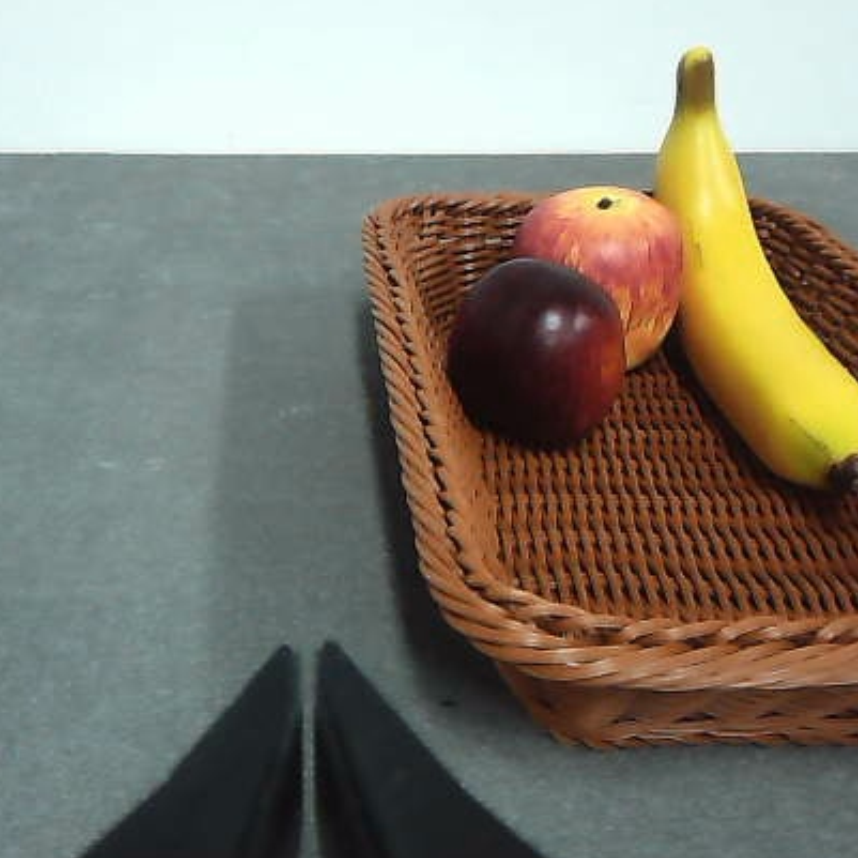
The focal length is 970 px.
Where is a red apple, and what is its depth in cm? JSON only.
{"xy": [608, 257], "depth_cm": 36.7}
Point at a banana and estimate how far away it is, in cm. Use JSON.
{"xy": [747, 298], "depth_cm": 37.1}
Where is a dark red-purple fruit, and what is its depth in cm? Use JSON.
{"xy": [540, 349], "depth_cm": 33.1}
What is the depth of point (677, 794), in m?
0.25
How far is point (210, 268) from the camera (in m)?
0.52
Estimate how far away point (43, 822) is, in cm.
23.7
